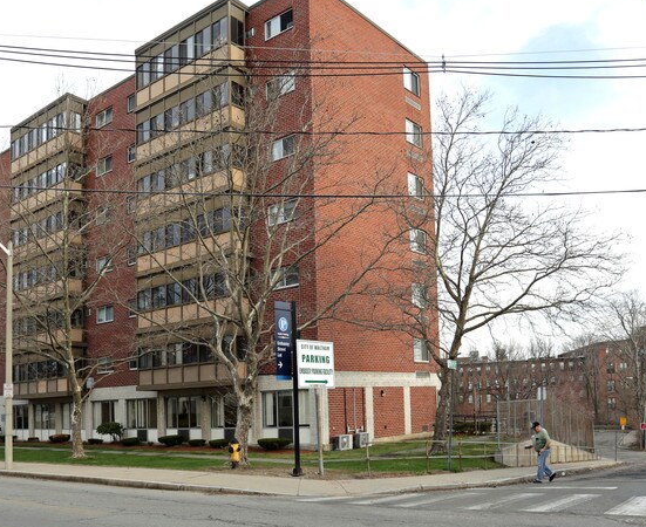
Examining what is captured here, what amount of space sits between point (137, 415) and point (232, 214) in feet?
73.2

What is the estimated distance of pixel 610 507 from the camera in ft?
46.1

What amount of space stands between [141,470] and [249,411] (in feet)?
12.9

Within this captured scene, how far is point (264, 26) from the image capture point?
36.6m

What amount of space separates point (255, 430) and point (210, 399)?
4425 millimetres

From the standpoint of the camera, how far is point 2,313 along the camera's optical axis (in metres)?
38.6

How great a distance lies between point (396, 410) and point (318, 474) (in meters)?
17.4

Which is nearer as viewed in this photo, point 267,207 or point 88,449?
point 267,207

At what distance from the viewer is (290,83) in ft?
86.5

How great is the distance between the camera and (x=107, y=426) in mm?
42039

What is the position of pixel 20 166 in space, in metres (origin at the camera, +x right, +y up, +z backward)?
(-20.17, 6.48, -48.77)

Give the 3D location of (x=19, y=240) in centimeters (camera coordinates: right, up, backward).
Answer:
(-1740, 132, -4186)

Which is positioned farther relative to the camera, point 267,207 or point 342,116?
point 342,116

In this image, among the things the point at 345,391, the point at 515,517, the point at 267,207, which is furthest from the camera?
the point at 345,391

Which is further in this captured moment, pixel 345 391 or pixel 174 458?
pixel 345 391

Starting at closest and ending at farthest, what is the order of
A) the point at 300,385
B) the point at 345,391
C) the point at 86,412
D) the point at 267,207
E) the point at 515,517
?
the point at 515,517 → the point at 300,385 → the point at 267,207 → the point at 345,391 → the point at 86,412

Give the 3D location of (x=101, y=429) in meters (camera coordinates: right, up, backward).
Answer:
(-12.69, -9.51, -42.10)

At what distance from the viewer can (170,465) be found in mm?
24957

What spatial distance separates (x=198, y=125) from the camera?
3248 centimetres

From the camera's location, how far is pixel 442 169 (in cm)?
3064

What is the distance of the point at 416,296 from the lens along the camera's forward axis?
3085 centimetres

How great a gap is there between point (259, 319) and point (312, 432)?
1034 cm

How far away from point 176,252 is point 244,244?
12.6 m
